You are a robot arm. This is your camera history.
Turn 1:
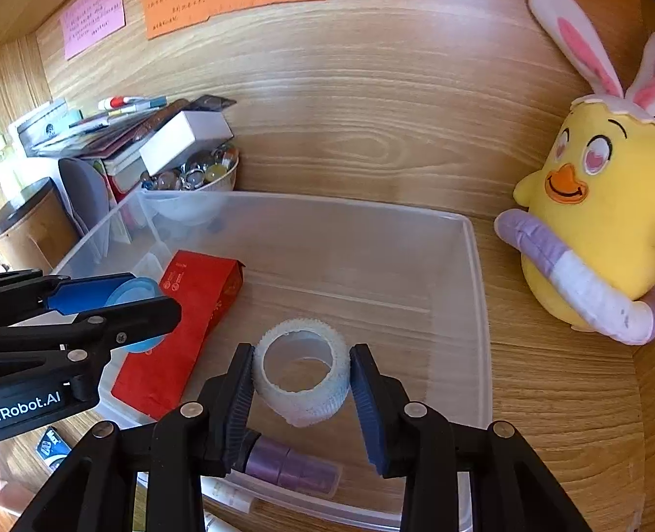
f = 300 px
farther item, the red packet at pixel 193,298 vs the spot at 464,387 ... The red packet at pixel 193,298.
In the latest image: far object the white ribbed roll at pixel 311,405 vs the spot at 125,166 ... The spot at 125,166.
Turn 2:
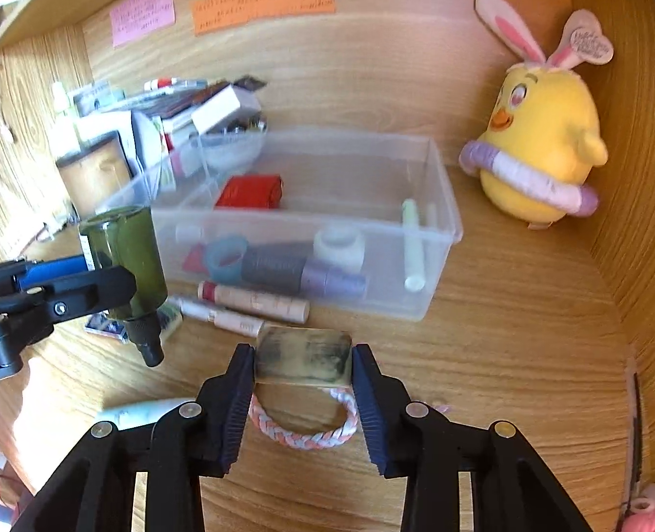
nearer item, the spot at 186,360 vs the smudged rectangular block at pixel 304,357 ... The smudged rectangular block at pixel 304,357.
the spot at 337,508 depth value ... 4.3 inches.
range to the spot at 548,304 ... 7.8 inches.
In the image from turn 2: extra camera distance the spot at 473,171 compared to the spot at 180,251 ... 4.1 inches.
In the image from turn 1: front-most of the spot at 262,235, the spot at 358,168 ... The spot at 262,235.
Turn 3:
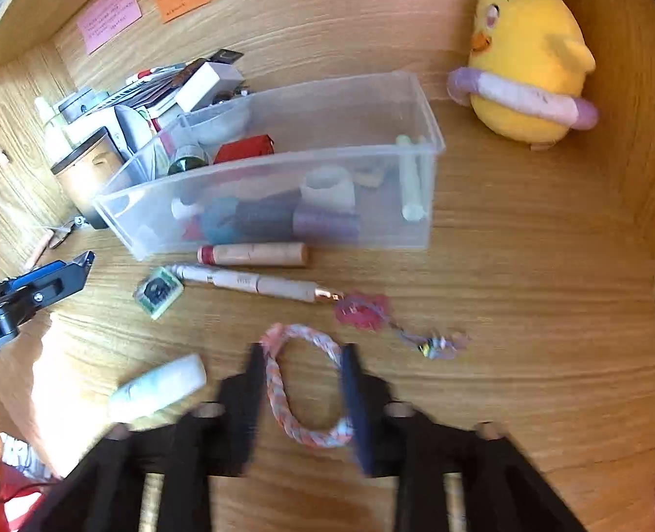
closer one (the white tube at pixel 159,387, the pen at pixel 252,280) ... The white tube.
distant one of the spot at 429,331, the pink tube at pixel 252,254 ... The pink tube at pixel 252,254.
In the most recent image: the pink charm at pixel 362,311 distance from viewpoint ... 6.5 inches.
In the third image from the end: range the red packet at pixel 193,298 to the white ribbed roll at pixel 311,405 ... 5.3 inches.
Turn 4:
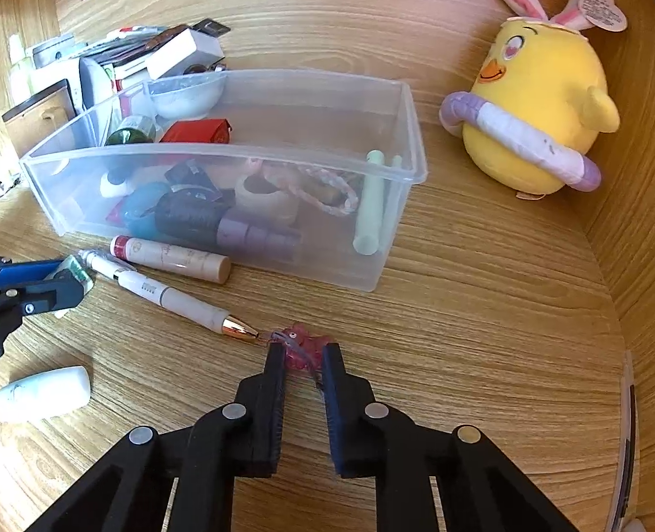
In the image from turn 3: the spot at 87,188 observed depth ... 10.4 inches.
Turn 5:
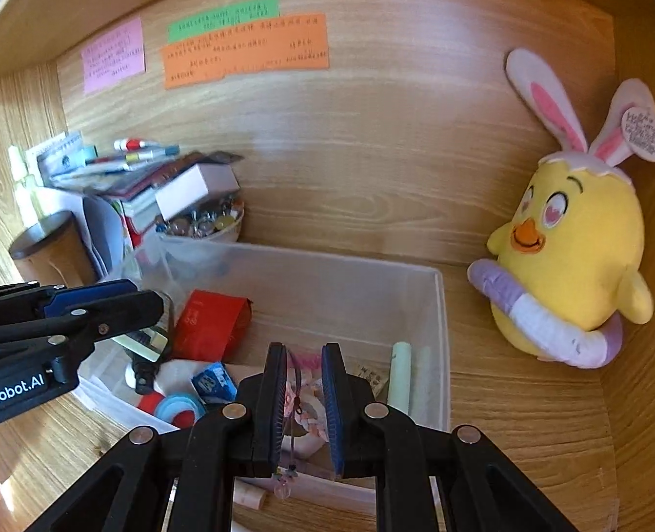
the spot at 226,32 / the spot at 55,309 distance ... 12.3 inches.
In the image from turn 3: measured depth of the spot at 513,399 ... 4.5 inches.
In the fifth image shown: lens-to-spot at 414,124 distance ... 10.7 inches.
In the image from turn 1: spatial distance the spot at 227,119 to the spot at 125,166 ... 4.8 inches.
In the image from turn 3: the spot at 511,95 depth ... 7.0 inches.
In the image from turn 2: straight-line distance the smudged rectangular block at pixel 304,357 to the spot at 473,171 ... 11.6 inches.
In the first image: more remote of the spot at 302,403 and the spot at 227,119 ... The spot at 227,119.
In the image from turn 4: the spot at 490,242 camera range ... 7.5 inches.
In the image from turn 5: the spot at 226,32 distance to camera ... 9.5 inches.
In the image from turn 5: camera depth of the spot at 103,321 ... 3.9 inches.
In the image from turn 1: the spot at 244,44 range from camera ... 9.0 inches.
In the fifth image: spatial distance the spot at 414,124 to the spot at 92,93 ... 18.4 inches.
